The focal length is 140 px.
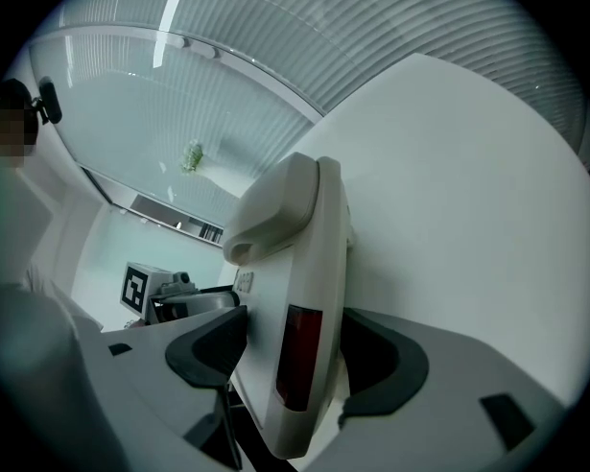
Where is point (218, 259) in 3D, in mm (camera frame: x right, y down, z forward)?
(-1007, 312, 1757)

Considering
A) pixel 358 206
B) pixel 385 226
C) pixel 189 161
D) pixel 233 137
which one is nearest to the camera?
pixel 385 226

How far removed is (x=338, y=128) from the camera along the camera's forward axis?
0.754 feet

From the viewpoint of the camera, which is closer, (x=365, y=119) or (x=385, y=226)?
(x=385, y=226)

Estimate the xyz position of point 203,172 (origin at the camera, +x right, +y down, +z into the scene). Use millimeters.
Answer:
(-310, -217, 419)

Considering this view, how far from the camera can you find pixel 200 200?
0.79 meters

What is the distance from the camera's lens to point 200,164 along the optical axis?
39.5cm

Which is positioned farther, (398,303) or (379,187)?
(379,187)

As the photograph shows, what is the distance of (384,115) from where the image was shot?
14.6cm

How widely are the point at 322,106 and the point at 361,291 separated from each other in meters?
0.44

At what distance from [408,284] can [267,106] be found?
0.51m

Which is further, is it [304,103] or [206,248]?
[206,248]

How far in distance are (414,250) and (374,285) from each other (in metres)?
0.04

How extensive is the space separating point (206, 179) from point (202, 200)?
0.22m

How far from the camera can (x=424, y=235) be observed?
0.09 meters

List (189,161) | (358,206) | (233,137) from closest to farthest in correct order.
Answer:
1. (358,206)
2. (189,161)
3. (233,137)

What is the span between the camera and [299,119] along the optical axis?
36.1 centimetres

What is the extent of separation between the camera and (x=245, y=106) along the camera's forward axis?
0.33m

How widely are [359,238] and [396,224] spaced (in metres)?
0.04

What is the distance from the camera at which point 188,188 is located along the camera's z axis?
0.70m

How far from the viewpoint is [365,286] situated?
112mm

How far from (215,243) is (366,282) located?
1.99 metres

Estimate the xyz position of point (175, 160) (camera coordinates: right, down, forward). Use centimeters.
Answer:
(-56.6, -35.6, 51.8)
